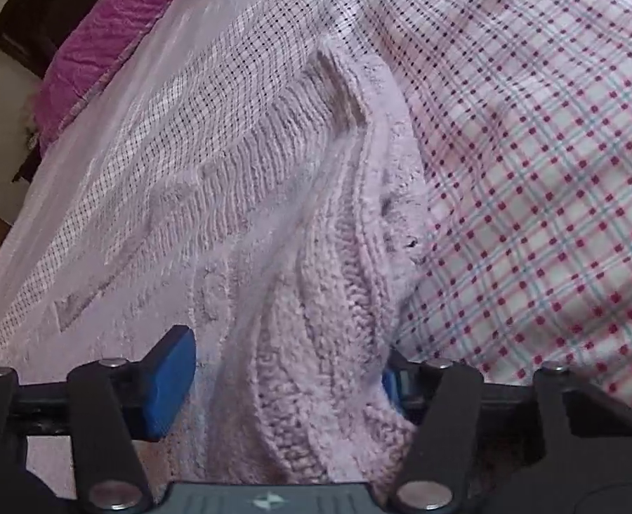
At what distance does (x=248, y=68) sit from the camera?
0.369 metres

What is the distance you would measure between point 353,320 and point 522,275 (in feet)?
0.141

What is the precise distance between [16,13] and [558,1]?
7.543ft

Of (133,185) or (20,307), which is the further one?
(20,307)

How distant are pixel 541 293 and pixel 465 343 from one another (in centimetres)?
2.4

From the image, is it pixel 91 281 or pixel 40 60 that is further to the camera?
pixel 40 60

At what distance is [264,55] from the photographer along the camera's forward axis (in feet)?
1.183

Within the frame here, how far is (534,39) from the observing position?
0.156 metres

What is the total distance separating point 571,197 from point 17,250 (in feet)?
3.386

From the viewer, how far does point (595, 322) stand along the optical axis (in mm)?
100

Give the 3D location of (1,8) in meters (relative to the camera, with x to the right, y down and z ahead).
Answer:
(-1.349, -1.056, 1.777)

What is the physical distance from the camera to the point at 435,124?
7.04 inches

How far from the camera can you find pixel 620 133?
11.5 cm

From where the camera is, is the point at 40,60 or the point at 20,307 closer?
the point at 20,307

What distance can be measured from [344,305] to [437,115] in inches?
3.52

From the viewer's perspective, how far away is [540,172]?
0.131 m

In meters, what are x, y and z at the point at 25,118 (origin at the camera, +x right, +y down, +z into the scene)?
(-1.317, -0.616, 2.064)

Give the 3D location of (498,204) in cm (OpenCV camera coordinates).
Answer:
(5.1, -1.4, 13.9)

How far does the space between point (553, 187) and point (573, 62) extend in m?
0.046

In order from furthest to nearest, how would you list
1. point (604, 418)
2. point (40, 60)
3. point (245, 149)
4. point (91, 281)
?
point (40, 60), point (91, 281), point (245, 149), point (604, 418)

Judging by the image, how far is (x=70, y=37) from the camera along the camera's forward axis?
1395mm

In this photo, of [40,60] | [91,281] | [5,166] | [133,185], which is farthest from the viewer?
[5,166]

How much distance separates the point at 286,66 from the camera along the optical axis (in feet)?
1.042
